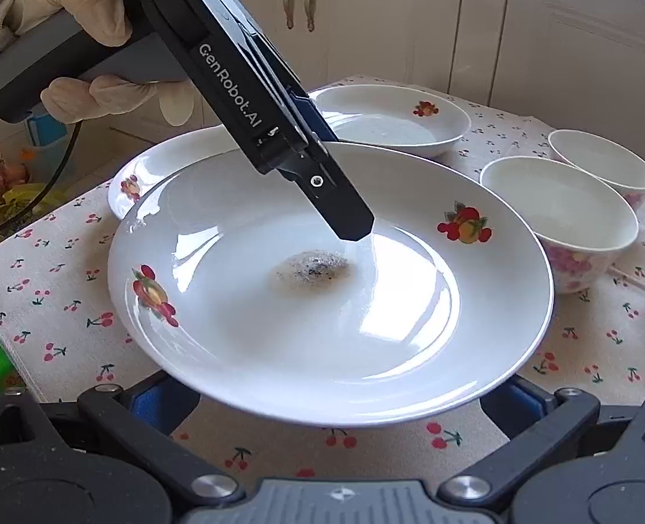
Which of these is closer to the viewer: pixel column 558, row 166 or pixel column 53, row 27?

Pixel column 53, row 27.

What's the distance between pixel column 137, row 360 and pixel column 505, row 473?

19.7 cm.

In this picture, how far from the camera is pixel column 309, row 279?

17.0 cm.

I'd like the distance from the camera to pixel column 137, row 360.

20.9 cm.

Is pixel column 505, row 473 nearer to the camera than pixel column 166, row 17, or the other way round?

Pixel column 505, row 473.

Pixel column 53, row 27 is how far from pixel column 309, row 279?

17.6 cm.

How far does pixel column 550, row 344 lie from the point of view of this shot?

21.8 cm.

